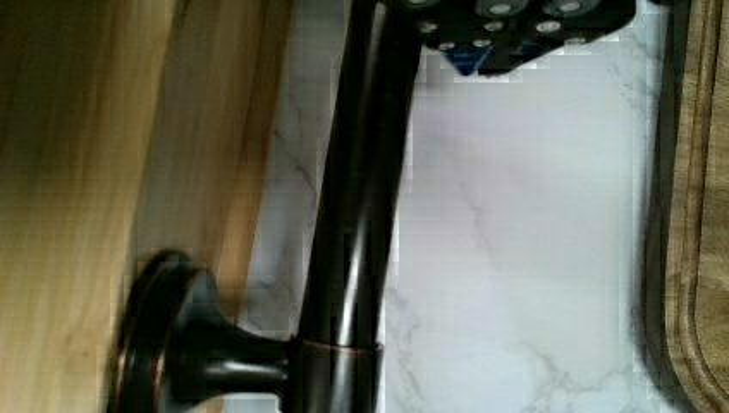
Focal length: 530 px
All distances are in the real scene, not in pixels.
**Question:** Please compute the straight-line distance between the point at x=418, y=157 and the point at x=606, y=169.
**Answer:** 84 mm

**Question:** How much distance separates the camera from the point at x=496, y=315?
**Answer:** 229 mm

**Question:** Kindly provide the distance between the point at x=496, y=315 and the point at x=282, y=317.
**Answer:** 91 mm

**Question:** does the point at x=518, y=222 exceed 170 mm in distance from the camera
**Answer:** Yes

